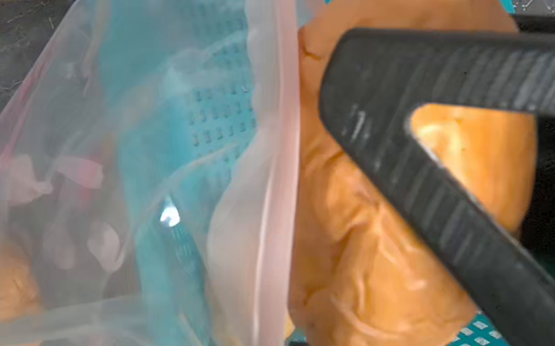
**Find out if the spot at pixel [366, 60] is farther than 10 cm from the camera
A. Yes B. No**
B. No

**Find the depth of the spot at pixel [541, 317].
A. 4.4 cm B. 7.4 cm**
B. 7.4 cm

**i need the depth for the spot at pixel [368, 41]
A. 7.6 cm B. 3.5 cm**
A. 7.6 cm

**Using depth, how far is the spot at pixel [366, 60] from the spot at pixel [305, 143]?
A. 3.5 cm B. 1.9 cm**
B. 1.9 cm

